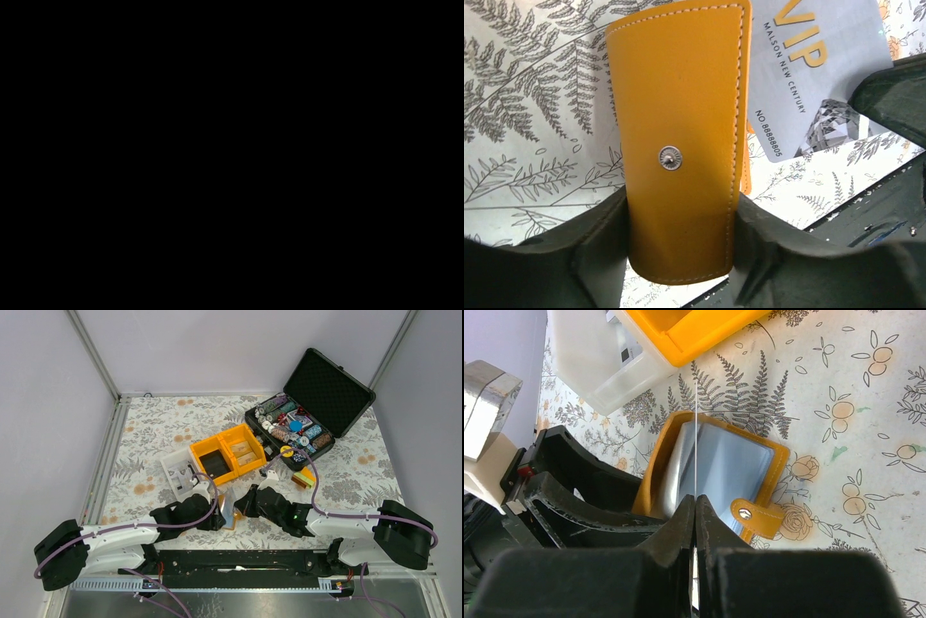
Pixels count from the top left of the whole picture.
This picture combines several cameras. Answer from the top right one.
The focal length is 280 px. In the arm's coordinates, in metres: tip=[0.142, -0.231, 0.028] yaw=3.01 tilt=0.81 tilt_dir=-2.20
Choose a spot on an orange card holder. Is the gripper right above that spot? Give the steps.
Orange card holder: at (680, 127)
Going straight down, the gripper lands at: (664, 182)
Gap right in the picture ≈ -0.020 m (measured in the arm's xy plane; from this camera angle, the point appears right of the landing spot)
Gap up in the picture ≈ 0.038 m
Picture right, in the arm's axes = (cos(yaw), sin(yaw)) = (cos(3.01), sin(3.01)) = (-0.991, 0.131)
Picture up, in the arm's axes = (-sin(yaw), cos(yaw)) = (-0.131, -0.991)
Move = gap right × picture right + gap up × picture up = -0.020 × (-0.991, 0.131) + 0.038 × (-0.131, -0.991) = (0.015, -0.040) m
Target = tip + move = (0.142, -0.231) + (0.015, -0.040) = (0.157, -0.271) m
Distance to move = √(0.015² + (-0.040)²) = 0.043 m
Lined up (within 0.02 m)? 0.043 ≥ 0.02, so no
